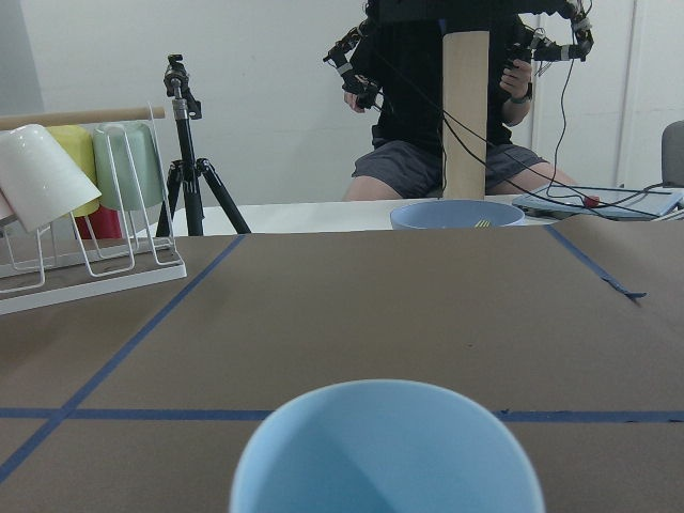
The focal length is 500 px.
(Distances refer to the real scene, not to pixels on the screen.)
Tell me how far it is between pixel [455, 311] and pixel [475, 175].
34.4 inches
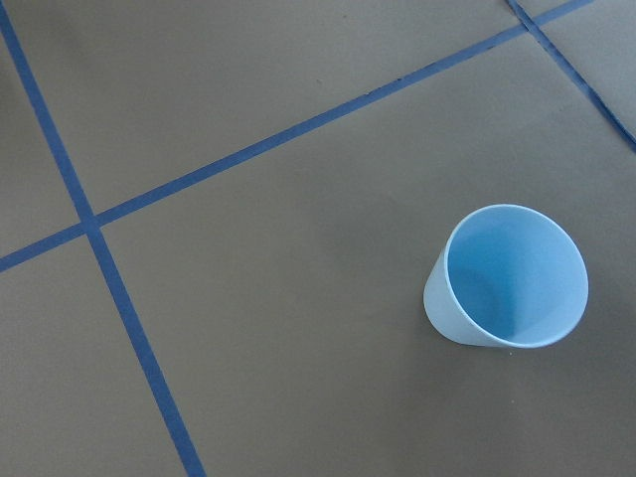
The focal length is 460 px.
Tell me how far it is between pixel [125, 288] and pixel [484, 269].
9.5 inches
